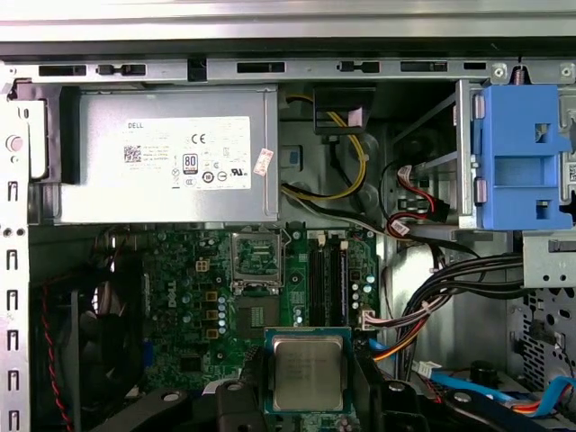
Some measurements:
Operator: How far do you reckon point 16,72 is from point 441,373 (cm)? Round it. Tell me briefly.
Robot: Between point 16,72 and point 441,373, the distance is 41 centimetres.
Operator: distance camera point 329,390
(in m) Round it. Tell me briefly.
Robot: Point 329,390 sits 0.15 metres from the camera.
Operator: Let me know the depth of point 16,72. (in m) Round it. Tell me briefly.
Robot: Point 16,72 lies at roughly 0.20 metres from the camera.
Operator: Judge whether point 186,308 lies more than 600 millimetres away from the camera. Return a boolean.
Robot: false
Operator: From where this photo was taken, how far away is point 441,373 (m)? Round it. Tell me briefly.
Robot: The estimated depth of point 441,373 from the camera is 0.34 metres.
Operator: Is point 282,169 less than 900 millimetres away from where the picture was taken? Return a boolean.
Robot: true
